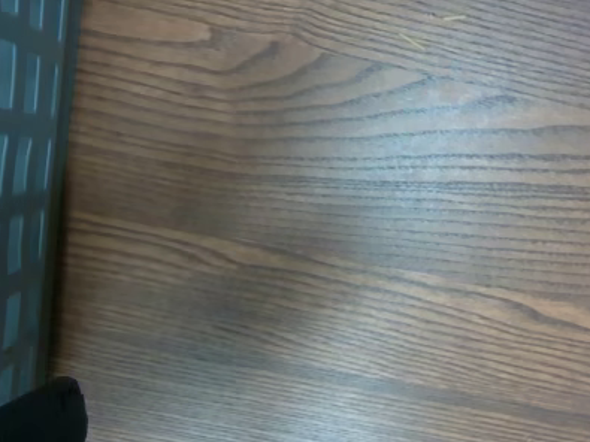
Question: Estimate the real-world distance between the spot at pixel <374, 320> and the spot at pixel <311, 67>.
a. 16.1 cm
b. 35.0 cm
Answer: a. 16.1 cm

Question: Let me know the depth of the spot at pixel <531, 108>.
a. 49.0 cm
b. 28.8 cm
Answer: b. 28.8 cm

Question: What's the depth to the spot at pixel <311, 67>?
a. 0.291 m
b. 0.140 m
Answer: a. 0.291 m

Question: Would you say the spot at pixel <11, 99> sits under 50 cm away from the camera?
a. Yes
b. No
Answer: a. Yes

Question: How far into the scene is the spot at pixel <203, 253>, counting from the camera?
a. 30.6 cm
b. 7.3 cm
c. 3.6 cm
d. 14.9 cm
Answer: a. 30.6 cm

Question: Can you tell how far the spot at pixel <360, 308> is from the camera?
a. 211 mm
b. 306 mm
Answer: b. 306 mm

